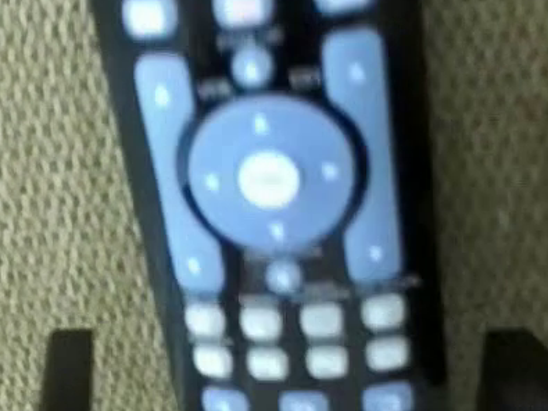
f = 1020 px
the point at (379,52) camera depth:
15 cm.
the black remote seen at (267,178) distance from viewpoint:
15 cm.
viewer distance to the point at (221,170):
15 cm.
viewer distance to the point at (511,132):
19 cm.
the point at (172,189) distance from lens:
16 cm.
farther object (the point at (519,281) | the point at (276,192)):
The point at (519,281).
